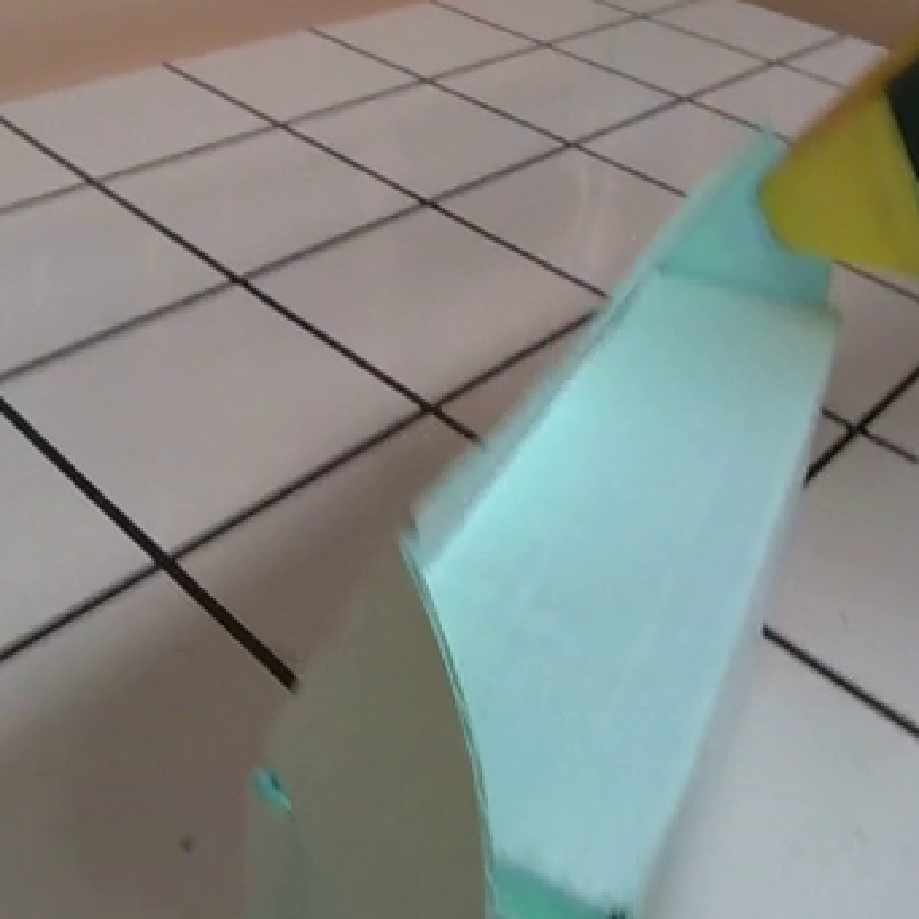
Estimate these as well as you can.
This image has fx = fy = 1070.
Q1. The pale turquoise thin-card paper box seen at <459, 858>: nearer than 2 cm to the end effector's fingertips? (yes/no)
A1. yes

